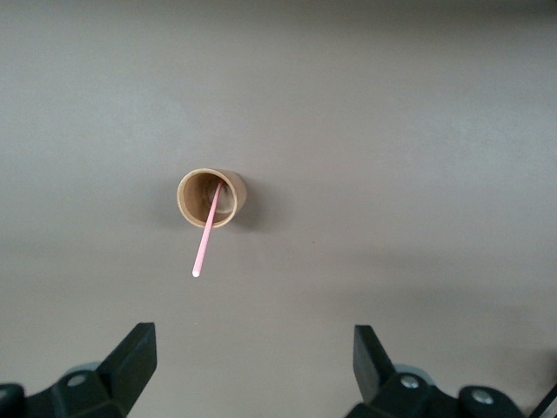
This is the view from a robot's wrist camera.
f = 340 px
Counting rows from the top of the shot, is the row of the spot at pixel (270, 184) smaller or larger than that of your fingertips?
Smaller
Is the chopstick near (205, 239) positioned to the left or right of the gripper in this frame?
Left
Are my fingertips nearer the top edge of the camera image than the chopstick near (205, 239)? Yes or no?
No
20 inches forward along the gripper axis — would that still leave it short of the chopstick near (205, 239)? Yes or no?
No
